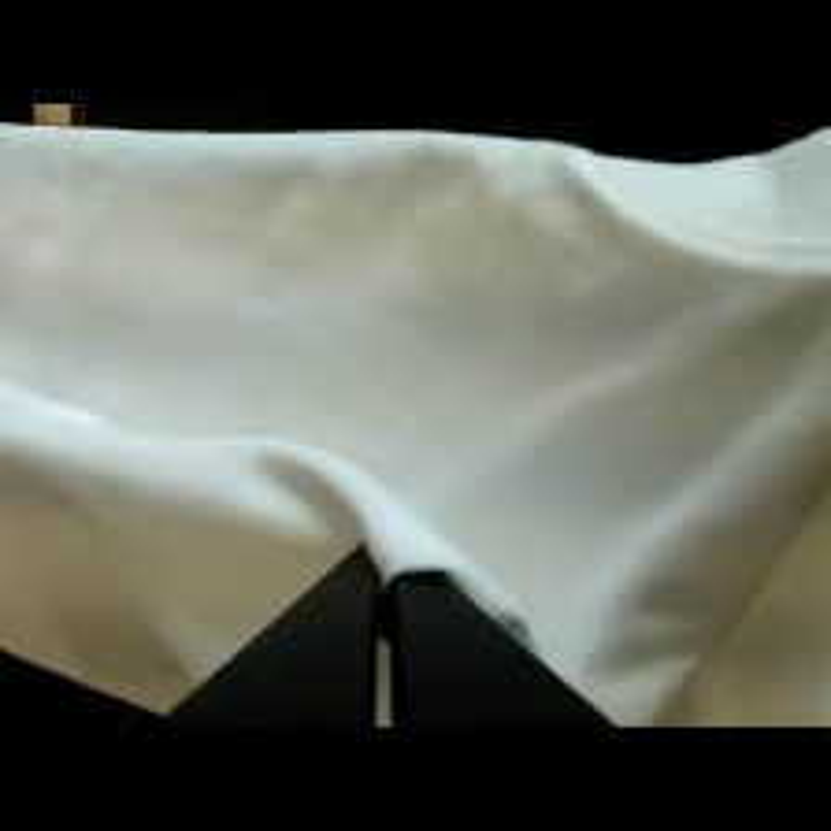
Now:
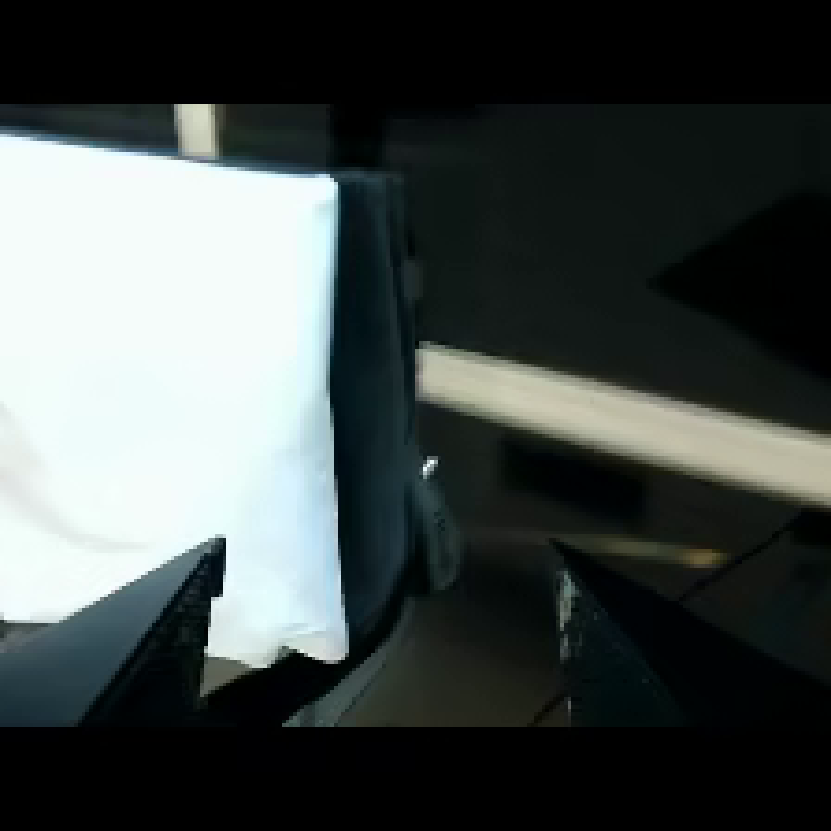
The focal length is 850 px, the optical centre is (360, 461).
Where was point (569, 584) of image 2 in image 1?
on the gripper
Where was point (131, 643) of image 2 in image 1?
on the gripper
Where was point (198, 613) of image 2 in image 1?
on the gripper
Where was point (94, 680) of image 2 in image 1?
on the gripper
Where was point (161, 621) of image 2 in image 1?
on the gripper
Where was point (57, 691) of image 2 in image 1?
on the gripper
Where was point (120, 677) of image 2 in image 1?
on the gripper
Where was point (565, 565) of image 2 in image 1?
on the gripper
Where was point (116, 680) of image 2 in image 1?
on the gripper
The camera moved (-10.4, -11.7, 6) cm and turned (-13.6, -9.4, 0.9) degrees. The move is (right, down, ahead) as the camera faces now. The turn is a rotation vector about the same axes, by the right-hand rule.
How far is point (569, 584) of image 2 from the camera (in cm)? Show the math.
Same point in image 1: it moves with the camera, so can't triangulate
Depth ≈ 15.7 cm
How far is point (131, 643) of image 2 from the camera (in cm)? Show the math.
Same point in image 1: it moves with the camera, so can't triangulate
Depth ≈ 12.6 cm
